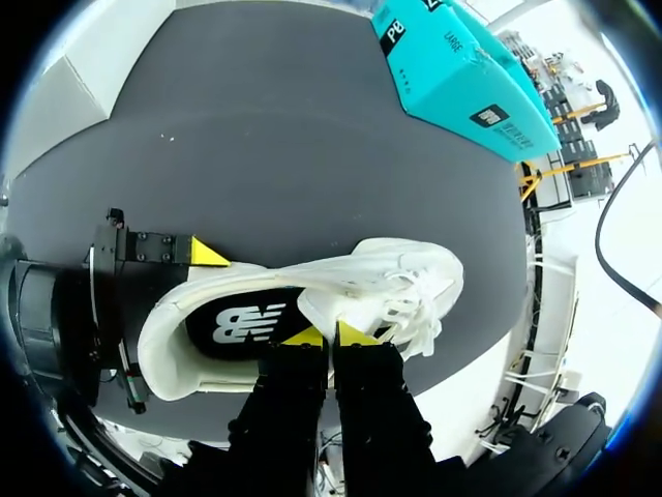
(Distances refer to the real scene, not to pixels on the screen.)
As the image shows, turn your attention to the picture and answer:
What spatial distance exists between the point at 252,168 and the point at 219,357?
17.1 cm

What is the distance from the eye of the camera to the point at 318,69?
222 millimetres

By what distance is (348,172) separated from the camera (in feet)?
0.740

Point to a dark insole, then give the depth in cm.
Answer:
[243, 322], 14.8 cm

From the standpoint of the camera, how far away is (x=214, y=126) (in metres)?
0.179

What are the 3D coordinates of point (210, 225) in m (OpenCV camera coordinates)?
(-0.111, -0.017, 0.177)

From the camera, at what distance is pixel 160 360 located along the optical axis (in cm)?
7.5

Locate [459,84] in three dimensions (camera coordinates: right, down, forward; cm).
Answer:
(15.3, -19.2, 17.8)

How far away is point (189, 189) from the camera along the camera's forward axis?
171 mm

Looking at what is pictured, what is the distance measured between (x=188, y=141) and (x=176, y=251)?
0.124 metres

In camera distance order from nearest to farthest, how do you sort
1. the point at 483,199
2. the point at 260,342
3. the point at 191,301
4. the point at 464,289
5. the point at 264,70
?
the point at 191,301 < the point at 260,342 < the point at 264,70 < the point at 464,289 < the point at 483,199

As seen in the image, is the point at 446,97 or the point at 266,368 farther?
the point at 446,97

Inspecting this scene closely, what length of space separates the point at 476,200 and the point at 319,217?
0.273m

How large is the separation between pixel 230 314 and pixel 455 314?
29.1cm

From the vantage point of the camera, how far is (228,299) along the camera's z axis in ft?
0.466

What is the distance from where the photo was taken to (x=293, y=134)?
0.207 meters

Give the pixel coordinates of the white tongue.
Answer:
(333, 310)

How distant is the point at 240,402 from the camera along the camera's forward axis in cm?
17.2

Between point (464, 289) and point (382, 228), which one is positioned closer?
point (382, 228)
